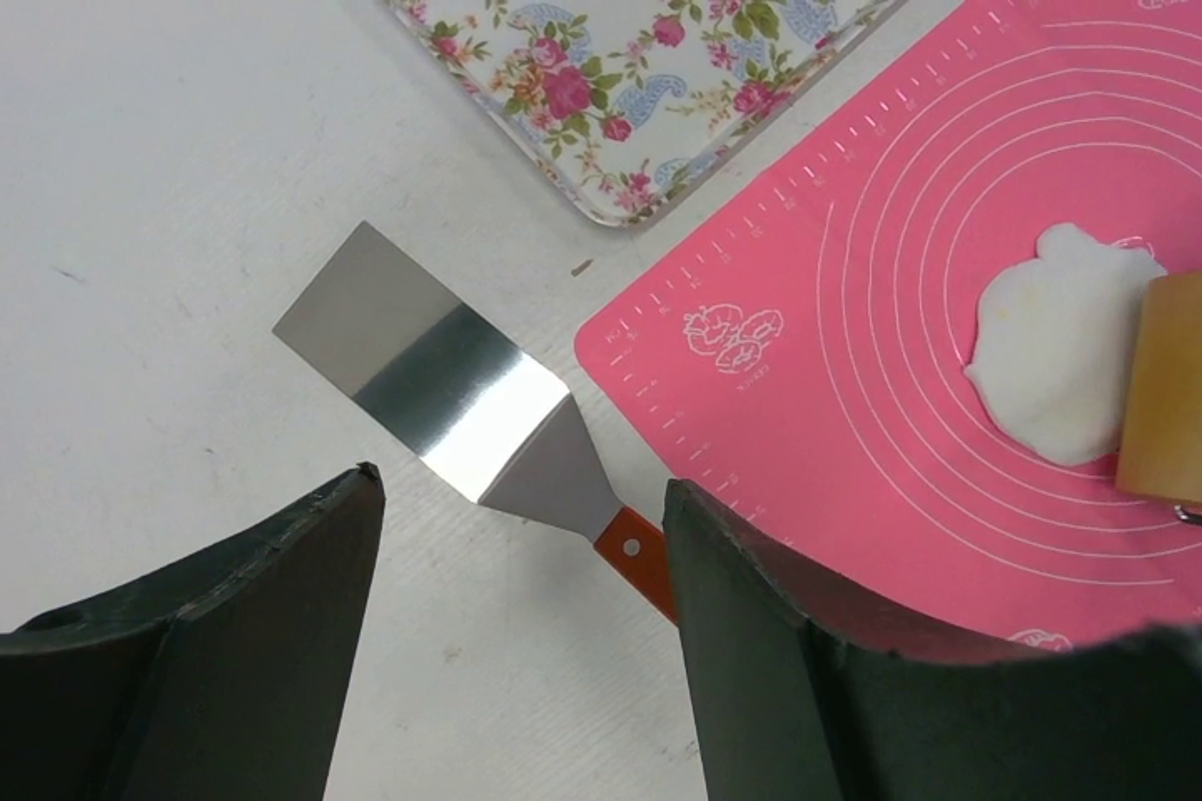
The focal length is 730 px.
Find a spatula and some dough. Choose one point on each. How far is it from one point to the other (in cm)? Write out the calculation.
Spatula: at (476, 408), depth ≈ 34.6 cm
Dough: at (1060, 304), depth ≈ 33.1 cm
Offset across the image ≈ 27.6 cm
Depth offset = 34.6 - 33.1 = 1.5 cm
Straight-line distance = sqrt(offset across the image^2 + depth offset^2) = sqrt(27.6^2 + 1.5^2) = 27.6 cm
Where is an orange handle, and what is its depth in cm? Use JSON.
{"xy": [633, 541], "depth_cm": 28.8}
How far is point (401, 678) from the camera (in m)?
0.342
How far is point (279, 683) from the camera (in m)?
0.096
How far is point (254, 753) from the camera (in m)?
0.089
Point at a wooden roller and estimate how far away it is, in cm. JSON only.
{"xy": [1189, 426], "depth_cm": 28.9}
